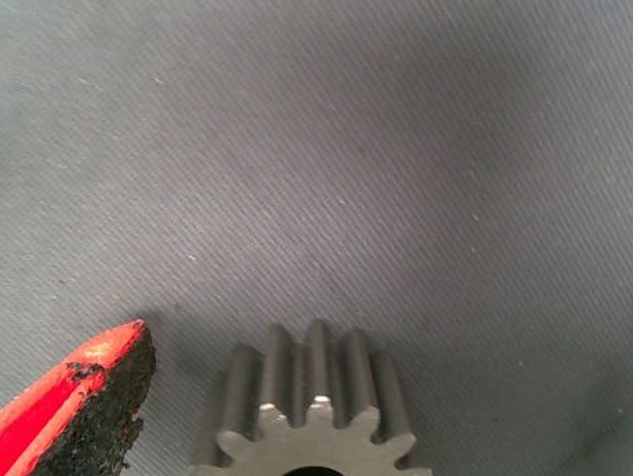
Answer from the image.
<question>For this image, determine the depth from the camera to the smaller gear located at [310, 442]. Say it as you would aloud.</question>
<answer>Ninety millimetres</answer>
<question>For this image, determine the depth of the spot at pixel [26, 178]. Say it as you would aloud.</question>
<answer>Ninety-nine millimetres</answer>
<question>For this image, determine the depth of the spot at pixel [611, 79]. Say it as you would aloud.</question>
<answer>Ninety-four millimetres</answer>
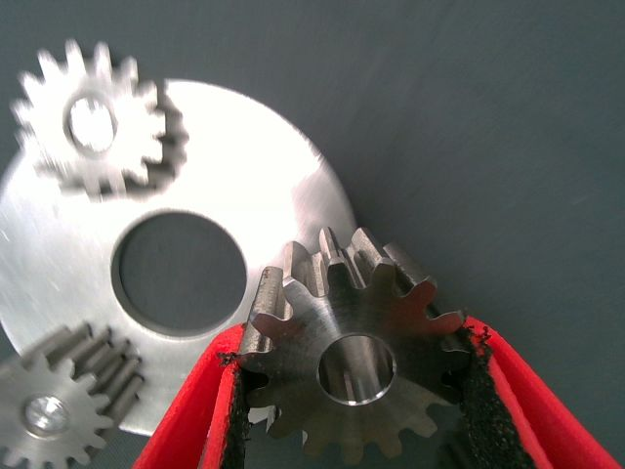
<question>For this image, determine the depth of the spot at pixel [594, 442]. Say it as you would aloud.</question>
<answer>Sixty millimetres</answer>
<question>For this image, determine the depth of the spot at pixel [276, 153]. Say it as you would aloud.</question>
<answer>One hundred thirty-nine millimetres</answer>
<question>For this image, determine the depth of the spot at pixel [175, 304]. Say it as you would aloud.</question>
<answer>One hundred fifty millimetres</answer>
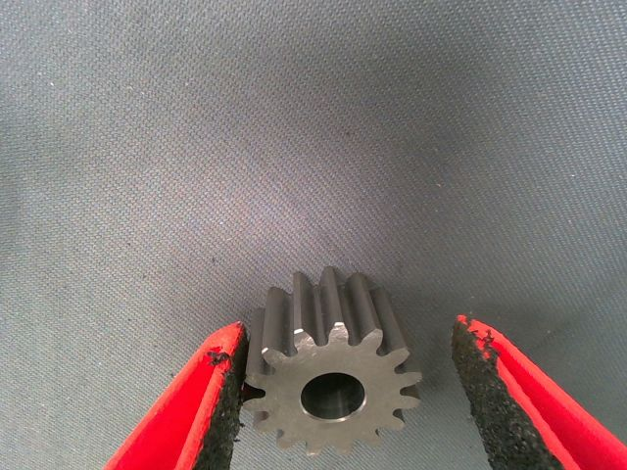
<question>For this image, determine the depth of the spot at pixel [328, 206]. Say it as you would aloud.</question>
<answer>Ninety-seven millimetres</answer>
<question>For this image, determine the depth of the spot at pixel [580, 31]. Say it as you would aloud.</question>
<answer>Eighty-four millimetres</answer>
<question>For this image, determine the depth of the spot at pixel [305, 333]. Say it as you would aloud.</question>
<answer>Seventy-six millimetres</answer>
